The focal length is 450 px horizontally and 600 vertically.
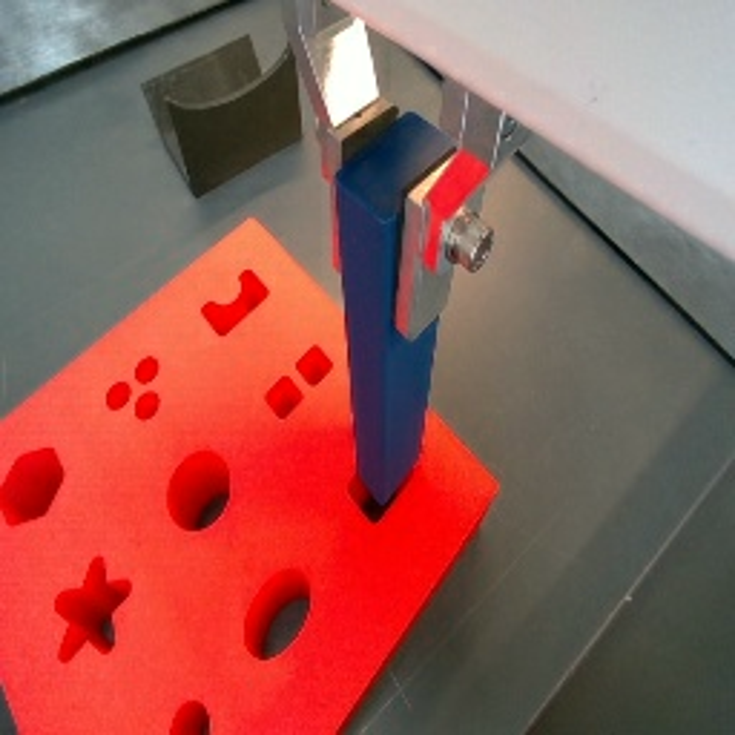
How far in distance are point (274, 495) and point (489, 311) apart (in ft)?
0.69

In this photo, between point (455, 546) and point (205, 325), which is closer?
point (455, 546)

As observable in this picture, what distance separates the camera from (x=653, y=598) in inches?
10.04

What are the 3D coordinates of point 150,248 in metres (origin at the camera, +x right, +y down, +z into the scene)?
(-0.184, -0.081, 0.396)

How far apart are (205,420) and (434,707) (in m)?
0.18

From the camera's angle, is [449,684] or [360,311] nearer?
[360,311]

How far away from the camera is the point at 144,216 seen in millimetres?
412

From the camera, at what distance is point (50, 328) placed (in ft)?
1.18

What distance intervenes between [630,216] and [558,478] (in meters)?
0.20

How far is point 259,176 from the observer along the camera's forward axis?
1.426 ft

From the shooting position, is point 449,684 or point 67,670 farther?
point 449,684

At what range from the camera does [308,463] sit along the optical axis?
25.6cm

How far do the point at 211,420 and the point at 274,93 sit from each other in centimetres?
25.9

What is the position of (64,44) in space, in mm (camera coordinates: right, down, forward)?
(-328, -273, 497)

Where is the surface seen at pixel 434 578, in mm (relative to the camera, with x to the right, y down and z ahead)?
(39, 80, 231)

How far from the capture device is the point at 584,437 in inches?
12.51

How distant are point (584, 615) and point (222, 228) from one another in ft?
1.18

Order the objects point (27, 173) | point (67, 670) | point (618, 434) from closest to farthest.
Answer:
point (67, 670) → point (618, 434) → point (27, 173)

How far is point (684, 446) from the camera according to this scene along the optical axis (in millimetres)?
314

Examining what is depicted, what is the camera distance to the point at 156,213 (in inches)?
16.30

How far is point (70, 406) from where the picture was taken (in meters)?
0.27

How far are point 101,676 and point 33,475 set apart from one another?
0.362 ft

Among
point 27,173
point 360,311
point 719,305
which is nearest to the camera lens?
point 360,311
